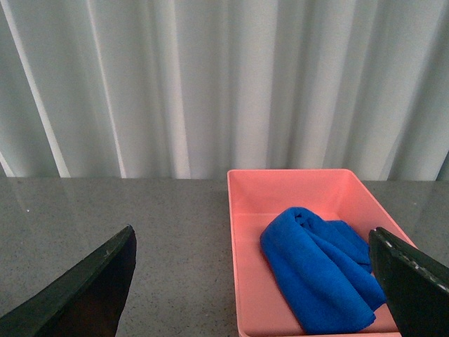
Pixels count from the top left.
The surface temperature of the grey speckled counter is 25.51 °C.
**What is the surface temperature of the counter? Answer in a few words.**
25.51 °C

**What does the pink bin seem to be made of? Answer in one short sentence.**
It seems to be made of plastic.

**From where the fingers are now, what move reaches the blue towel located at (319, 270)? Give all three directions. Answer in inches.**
Roughly 4.5 inches right, 8.6 inches down and 6.7 inches forward.

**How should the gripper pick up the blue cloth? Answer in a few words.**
Pinch a fold and lift

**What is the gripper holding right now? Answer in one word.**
Nothing

